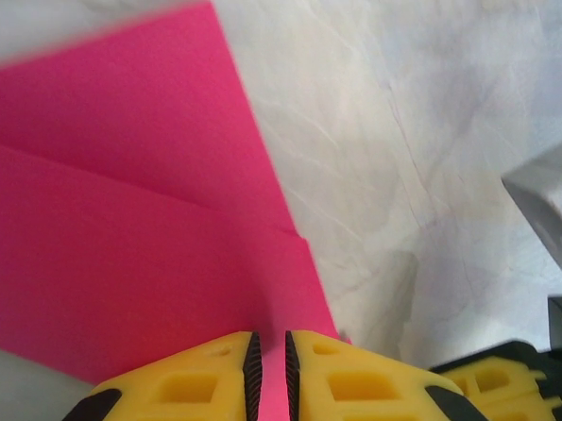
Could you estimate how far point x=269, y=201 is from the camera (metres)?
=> 0.090
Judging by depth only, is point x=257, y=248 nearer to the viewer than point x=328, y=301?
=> yes
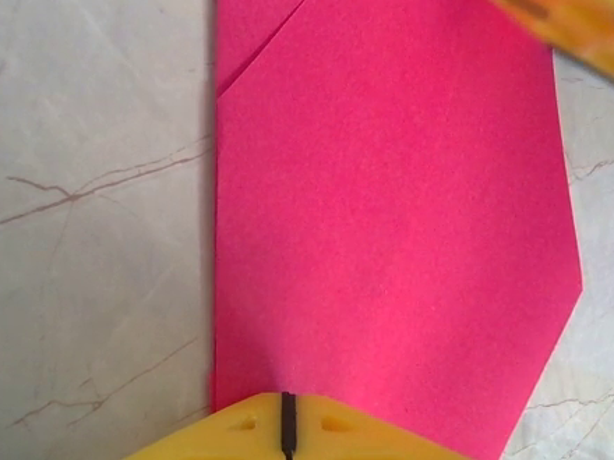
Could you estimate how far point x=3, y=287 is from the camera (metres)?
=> 0.066
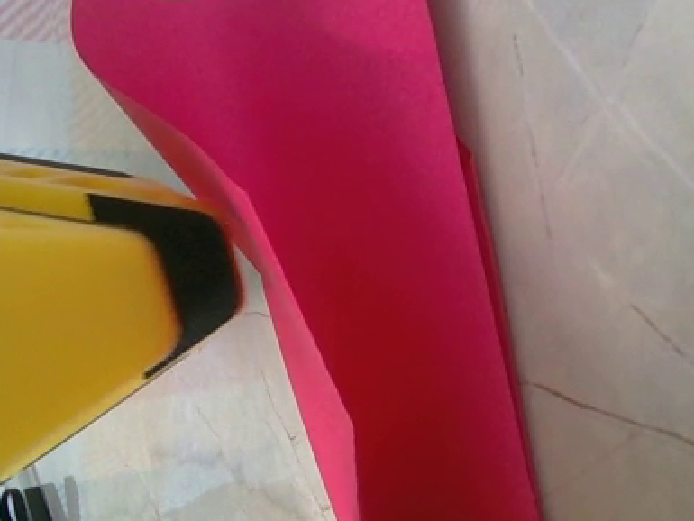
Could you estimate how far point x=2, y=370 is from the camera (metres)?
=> 0.075
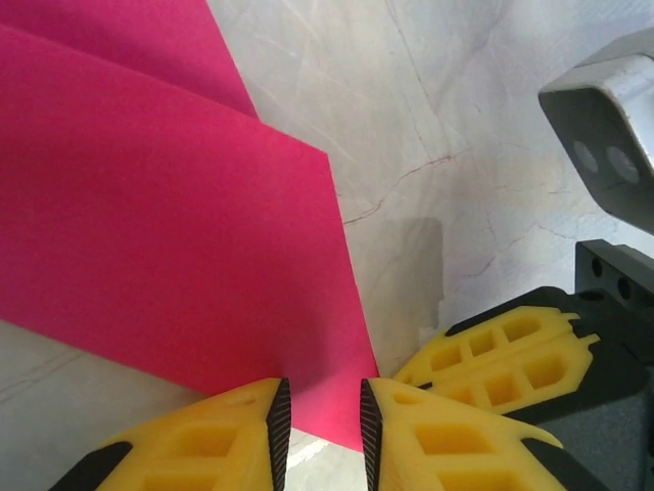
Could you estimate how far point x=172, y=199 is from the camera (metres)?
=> 0.068
